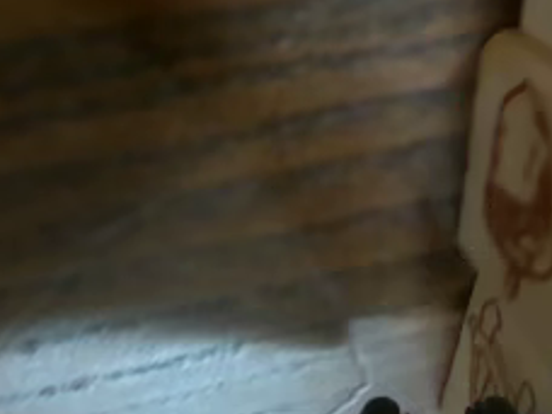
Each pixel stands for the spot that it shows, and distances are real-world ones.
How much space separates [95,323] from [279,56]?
0.039 metres

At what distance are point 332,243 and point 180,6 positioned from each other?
0.114 ft

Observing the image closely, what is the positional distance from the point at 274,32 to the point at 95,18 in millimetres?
18

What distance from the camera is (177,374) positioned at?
0.105 metres

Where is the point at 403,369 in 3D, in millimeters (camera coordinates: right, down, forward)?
(18, 23, 112)

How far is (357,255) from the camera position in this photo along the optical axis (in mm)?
101

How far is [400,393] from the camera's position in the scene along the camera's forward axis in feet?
0.375

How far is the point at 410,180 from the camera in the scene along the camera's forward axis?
9.7 cm

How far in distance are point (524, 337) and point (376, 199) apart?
2.5cm

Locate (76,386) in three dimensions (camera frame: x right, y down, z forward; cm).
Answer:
(-2.3, 2.2, 10.3)

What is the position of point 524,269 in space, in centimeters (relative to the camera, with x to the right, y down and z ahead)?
(2.7, 0.7, 8.4)

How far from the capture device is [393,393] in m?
0.114

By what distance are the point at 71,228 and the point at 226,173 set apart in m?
0.018

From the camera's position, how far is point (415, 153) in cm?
9.5

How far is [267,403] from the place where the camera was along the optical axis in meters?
0.110

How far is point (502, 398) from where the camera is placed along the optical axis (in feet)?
0.312

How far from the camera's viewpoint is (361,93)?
90 mm

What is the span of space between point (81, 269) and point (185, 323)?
0.014 m

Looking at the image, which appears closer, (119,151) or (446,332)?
(119,151)
